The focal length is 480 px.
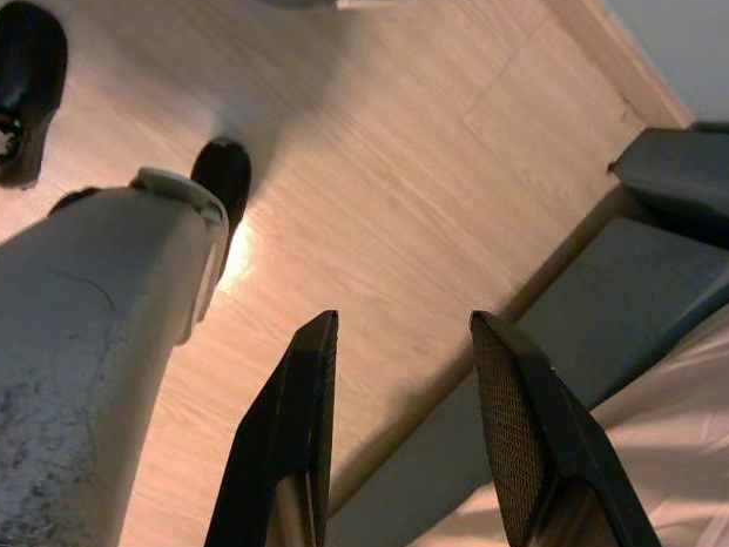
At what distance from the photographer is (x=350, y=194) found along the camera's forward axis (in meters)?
0.61

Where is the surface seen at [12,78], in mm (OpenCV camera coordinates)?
(-375, -208, 496)

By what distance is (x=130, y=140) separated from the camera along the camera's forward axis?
53.7 centimetres

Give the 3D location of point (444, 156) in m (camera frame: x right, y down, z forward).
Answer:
(0.105, -0.154, 0.621)

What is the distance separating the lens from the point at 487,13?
1.881 ft

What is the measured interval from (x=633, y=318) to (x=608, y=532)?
0.50m

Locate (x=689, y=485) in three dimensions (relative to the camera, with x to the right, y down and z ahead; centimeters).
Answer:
(22.9, 14.9, 33.7)

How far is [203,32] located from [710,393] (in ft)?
1.96

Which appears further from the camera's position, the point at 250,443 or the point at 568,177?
the point at 568,177

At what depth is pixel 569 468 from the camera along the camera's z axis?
67mm

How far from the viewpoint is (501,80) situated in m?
0.60

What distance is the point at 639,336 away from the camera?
47.6 centimetres

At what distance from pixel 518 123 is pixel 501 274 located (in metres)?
0.21

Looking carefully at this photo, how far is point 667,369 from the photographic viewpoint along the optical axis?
0.42 metres

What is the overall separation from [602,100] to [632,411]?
1.428ft

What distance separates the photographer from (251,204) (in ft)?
1.93

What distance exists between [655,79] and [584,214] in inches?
7.54

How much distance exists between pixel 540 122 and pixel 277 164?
35.5 cm

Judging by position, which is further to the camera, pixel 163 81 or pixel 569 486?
pixel 163 81

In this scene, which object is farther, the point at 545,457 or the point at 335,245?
the point at 335,245

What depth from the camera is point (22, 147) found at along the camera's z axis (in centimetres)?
52.9
